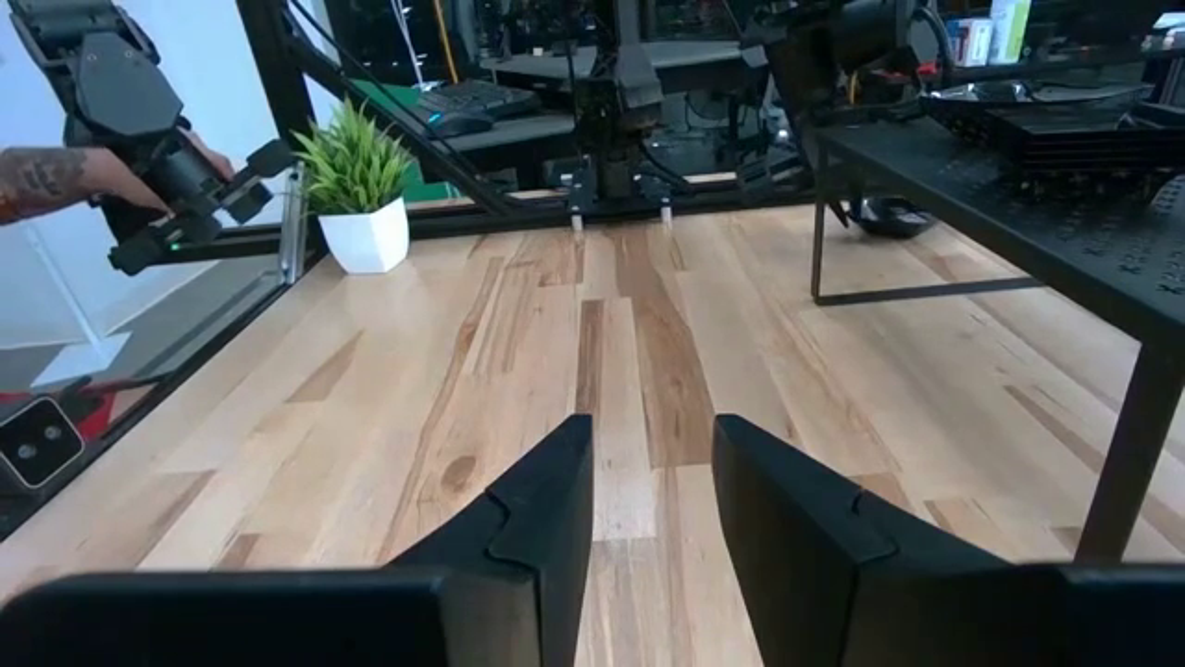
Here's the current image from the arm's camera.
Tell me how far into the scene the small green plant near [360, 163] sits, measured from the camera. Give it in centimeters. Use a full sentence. The camera is separated from the small green plant near [360, 163] by 58.2 cm.
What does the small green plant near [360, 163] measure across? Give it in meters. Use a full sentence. For the small green plant near [360, 163], the width is 0.095 m.
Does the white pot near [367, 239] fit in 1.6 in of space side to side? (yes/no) No.
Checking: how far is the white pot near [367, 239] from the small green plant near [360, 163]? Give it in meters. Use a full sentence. The direct distance between the white pot near [367, 239] and the small green plant near [360, 163] works out to 0.077 m.
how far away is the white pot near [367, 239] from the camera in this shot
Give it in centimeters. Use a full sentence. Looking through the camera, the white pot near [367, 239] is about 61.9 cm away.
